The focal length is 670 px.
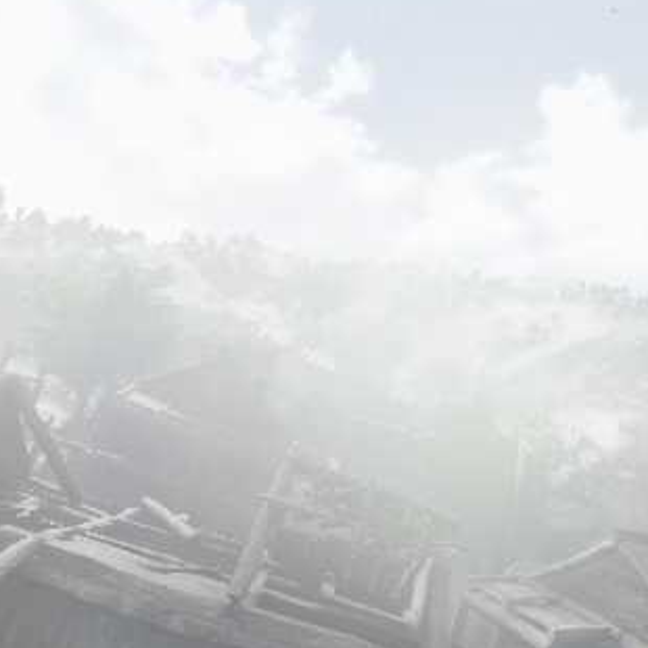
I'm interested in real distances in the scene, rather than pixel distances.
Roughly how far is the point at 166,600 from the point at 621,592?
14751 mm

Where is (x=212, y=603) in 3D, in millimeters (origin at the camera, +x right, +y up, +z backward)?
(-2425, -5777, -15623)

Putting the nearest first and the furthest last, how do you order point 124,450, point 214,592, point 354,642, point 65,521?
point 354,642, point 214,592, point 65,521, point 124,450

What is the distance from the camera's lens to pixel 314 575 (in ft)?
72.2

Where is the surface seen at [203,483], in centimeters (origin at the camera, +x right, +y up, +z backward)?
(-591, -741, -3443)

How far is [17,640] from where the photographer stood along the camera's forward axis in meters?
15.4

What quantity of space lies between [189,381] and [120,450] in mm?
4593

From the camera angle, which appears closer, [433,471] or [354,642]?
[354,642]

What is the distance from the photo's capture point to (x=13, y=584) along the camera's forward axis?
1556cm

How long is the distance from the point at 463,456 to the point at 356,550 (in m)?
16.9

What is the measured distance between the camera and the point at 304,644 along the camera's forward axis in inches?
606

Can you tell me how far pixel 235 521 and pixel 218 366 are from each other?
7.45 meters

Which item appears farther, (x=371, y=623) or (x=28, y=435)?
(x=28, y=435)

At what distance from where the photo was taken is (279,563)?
24.4 metres

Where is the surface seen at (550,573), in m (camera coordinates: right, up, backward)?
(7.95, -8.46, -25.61)

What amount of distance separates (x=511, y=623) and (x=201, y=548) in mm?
10227

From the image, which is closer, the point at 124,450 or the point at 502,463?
the point at 124,450

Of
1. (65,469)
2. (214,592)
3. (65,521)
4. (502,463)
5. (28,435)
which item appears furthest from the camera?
(28,435)

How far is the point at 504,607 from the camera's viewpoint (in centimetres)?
2413

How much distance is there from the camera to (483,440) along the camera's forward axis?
1493 inches

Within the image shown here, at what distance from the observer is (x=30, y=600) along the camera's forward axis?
15624 mm

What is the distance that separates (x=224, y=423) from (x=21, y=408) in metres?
14.3

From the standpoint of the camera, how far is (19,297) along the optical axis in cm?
4164
